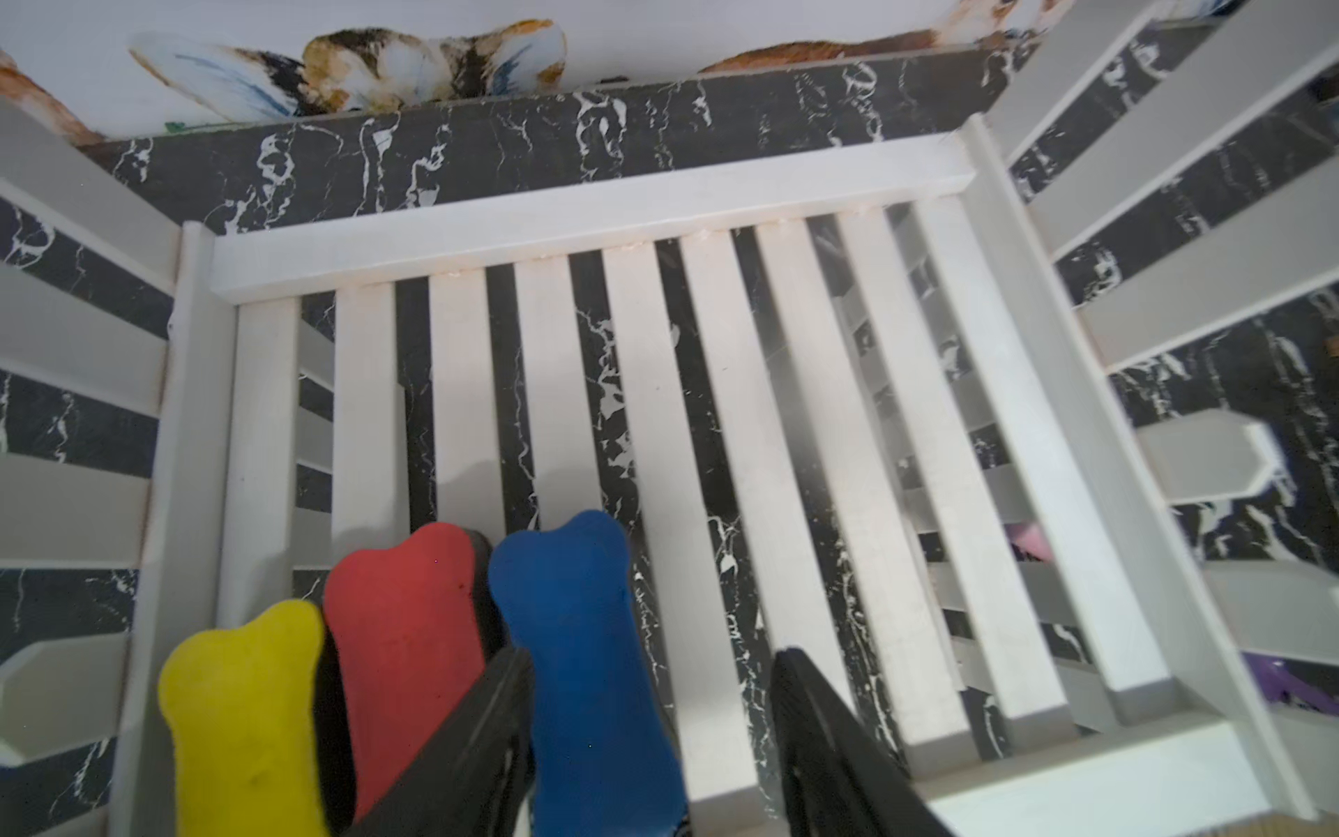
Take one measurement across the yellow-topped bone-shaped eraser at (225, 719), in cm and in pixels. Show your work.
True size ≈ 3.3 cm
Endpoints: (167, 720), (313, 718)
Size in the image = √((313 - 167)² + (720 - 718)²) = 146 px
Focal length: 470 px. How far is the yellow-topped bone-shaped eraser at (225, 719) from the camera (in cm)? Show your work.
Depth = focal length × true size / size in the image = 470 × 3.3 / 146 = 10.6 cm
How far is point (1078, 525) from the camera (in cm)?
14.5
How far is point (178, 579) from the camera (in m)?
0.127
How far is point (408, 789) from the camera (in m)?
0.063
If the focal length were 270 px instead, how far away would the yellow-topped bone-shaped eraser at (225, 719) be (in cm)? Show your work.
Depth = focal length × true size / size in the image = 270 × 3.3 / 146 = 6.1 cm
